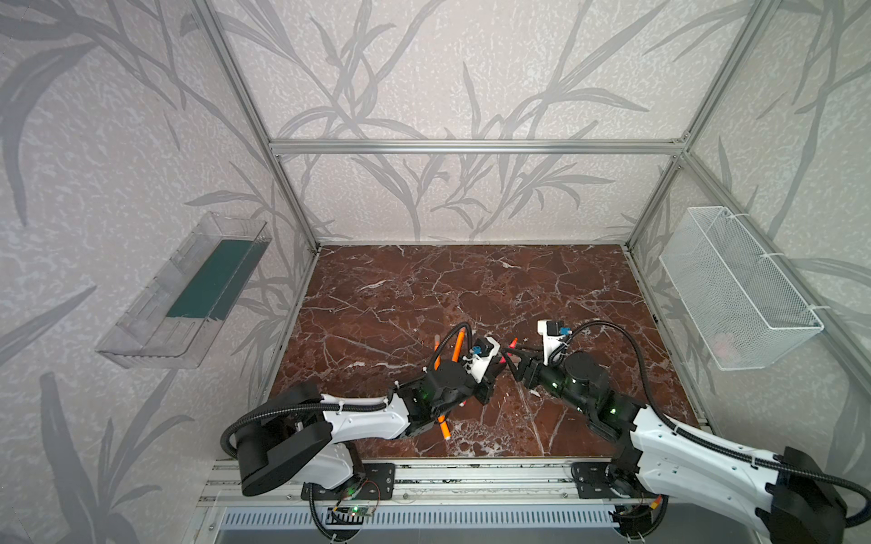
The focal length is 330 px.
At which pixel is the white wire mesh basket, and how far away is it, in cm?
(746, 308), 64.0 cm
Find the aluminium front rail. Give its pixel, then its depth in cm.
(419, 484), 76.1 cm
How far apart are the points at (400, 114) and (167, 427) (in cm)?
88.9
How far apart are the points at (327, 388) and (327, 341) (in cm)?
14.8
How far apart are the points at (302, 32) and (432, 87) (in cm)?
31.5
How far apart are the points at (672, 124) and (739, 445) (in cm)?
83.3
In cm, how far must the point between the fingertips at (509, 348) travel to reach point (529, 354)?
8.8
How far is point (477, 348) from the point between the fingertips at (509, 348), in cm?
13.8
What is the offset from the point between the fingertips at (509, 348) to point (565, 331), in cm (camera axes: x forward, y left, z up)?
-9.8, -9.9, 5.7
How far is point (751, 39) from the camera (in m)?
0.751
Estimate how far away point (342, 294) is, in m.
1.098
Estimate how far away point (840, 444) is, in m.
0.602
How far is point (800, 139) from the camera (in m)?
0.672
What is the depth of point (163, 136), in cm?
65.1
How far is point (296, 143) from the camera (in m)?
0.956
